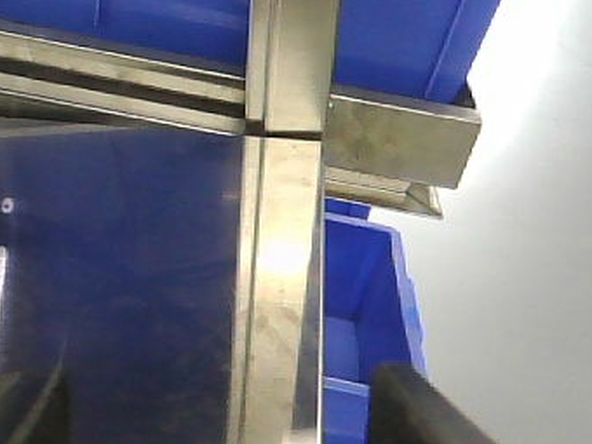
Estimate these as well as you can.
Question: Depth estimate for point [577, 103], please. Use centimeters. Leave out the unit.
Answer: 259.9

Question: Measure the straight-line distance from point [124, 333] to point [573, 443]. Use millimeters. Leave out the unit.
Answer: 1252

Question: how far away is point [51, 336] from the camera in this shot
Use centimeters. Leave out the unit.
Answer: 46.8

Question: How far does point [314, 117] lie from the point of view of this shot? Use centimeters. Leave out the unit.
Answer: 66.9

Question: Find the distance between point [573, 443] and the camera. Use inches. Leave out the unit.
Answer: 60.8

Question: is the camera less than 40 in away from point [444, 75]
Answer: Yes

